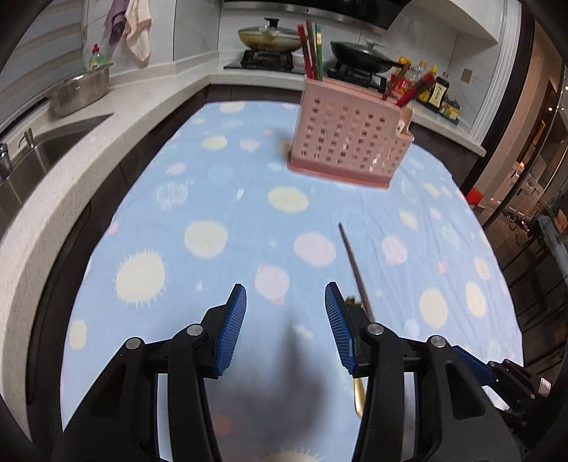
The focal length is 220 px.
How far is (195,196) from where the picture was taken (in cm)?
26.3

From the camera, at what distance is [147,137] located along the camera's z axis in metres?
0.341

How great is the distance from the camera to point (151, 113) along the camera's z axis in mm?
322

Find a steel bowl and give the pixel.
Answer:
[80,91]

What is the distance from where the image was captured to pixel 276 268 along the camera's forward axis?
0.219 metres

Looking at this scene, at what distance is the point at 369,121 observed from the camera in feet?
0.837

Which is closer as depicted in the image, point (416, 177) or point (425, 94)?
point (416, 177)

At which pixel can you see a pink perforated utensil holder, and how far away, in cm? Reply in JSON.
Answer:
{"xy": [350, 139], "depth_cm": 28.4}

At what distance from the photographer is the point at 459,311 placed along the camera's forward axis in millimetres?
208

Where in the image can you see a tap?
(5,160)

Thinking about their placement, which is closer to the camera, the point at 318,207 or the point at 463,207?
the point at 318,207

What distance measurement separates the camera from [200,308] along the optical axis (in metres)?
0.179

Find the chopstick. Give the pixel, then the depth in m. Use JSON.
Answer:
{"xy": [355, 267], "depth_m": 0.233}

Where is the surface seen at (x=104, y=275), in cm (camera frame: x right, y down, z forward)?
(-19.5, 4.9, 17.4)

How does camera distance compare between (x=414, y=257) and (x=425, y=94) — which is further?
(x=425, y=94)

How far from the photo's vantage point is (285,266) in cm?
22.2

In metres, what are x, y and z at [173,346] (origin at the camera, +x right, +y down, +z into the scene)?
(-0.041, 0.043, 0.065)

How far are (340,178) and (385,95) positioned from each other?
161 mm

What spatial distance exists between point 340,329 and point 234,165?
28.7cm

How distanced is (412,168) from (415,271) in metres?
0.301

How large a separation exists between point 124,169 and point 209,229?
0.767 ft
